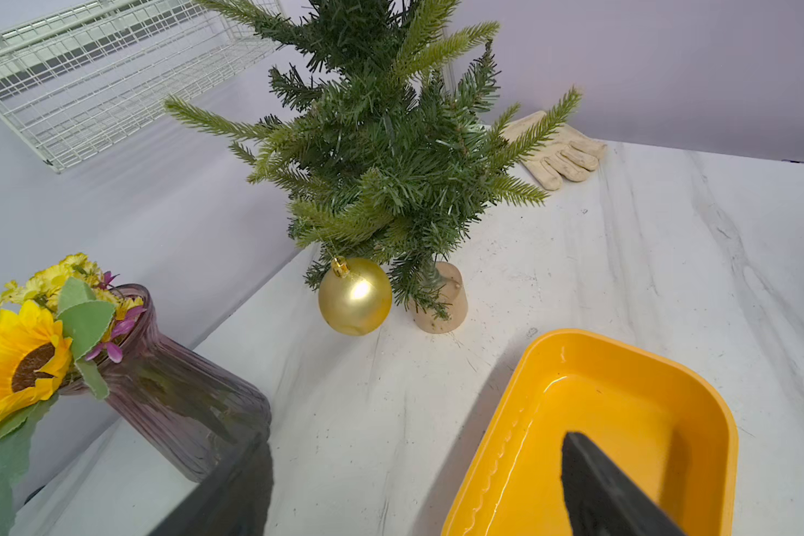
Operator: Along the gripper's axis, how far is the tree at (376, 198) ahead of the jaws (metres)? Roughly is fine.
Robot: 0.20
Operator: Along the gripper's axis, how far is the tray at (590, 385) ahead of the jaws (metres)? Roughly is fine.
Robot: 0.22
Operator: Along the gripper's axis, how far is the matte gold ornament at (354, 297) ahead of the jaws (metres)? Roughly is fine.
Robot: 0.16
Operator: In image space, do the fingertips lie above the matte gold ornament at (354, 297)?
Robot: No.
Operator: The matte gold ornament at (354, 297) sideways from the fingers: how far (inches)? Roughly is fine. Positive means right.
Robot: -2
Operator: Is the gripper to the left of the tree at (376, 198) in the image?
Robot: No.
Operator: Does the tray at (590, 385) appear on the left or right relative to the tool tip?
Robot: right
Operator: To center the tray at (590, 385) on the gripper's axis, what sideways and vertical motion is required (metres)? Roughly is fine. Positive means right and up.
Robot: (0.18, -0.21)
